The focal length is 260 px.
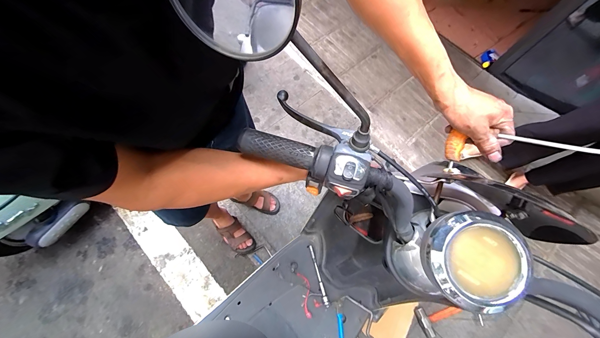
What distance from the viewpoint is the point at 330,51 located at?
5.631ft

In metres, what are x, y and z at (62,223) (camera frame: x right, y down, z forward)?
(-0.898, 0.205, 0.992)

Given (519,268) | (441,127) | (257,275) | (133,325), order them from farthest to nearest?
(441,127)
(133,325)
(257,275)
(519,268)

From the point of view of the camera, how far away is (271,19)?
53.5 centimetres

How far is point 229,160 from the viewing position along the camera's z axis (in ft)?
1.222

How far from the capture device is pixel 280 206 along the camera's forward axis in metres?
1.308

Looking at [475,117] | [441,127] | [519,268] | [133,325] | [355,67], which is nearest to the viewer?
[519,268]

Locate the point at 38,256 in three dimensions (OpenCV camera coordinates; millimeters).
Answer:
(-1076, 361, 1081)

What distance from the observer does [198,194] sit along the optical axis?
34.3 centimetres

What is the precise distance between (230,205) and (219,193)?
966 millimetres

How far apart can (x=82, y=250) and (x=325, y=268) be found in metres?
1.034

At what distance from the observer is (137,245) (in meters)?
1.163

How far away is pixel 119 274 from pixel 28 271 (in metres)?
0.340

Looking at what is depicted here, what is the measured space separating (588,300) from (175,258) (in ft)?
4.094

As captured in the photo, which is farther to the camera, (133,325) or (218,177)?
(133,325)

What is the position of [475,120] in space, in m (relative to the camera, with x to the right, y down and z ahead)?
(0.247, -0.068, 0.370)

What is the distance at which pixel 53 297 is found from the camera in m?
1.062

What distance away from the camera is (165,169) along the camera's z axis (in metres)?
0.321

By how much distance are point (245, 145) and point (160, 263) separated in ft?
3.430

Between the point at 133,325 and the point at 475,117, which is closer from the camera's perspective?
the point at 475,117

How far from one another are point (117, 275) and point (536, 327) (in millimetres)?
1850

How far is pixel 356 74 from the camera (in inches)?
66.56

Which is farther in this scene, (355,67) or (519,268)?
(355,67)
